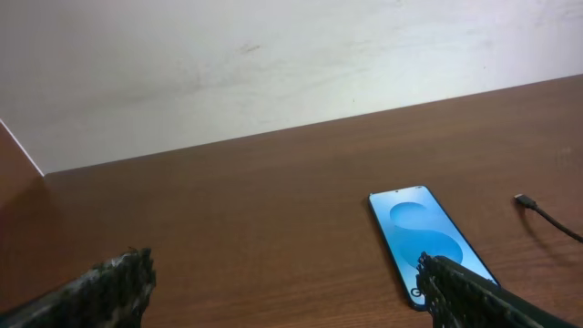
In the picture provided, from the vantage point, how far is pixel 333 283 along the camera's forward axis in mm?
285

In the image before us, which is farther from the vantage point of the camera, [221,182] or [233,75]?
[233,75]

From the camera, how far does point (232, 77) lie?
574 millimetres

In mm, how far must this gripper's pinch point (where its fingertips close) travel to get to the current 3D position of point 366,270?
222

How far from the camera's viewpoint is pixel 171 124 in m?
0.61

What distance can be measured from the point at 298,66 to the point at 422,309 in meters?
0.46

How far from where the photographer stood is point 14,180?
0.60 metres

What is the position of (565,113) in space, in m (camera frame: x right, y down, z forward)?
(0.447, -0.083, 0.478)

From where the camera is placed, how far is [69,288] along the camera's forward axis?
0.07 metres

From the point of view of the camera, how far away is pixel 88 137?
621 millimetres

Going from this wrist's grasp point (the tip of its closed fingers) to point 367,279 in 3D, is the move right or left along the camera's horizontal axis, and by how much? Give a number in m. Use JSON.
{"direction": "right", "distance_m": 0.074}

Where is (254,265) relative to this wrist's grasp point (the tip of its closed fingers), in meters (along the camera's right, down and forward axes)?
(-0.040, 0.077, 0.229)

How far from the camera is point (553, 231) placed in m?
0.29

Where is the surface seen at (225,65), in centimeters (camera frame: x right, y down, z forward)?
(-12.7, -18.9, 56.2)

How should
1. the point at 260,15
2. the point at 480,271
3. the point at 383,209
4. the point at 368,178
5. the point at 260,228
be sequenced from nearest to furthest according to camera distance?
the point at 480,271
the point at 383,209
the point at 260,228
the point at 368,178
the point at 260,15

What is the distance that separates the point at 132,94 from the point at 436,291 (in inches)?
25.01

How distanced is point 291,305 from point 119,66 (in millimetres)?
535

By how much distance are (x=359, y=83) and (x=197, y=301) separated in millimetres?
478

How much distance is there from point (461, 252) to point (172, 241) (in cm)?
33.3

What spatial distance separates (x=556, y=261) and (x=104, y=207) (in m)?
0.60

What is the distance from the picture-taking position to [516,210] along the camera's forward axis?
321 millimetres

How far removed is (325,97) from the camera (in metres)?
0.60

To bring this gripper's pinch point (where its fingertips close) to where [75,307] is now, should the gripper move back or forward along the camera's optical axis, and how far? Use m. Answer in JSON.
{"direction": "back", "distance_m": 0.028}

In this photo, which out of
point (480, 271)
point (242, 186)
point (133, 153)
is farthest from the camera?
point (133, 153)

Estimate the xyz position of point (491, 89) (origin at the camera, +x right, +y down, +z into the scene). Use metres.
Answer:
(0.414, -0.155, 0.607)

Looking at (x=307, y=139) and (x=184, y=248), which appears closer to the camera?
(x=184, y=248)
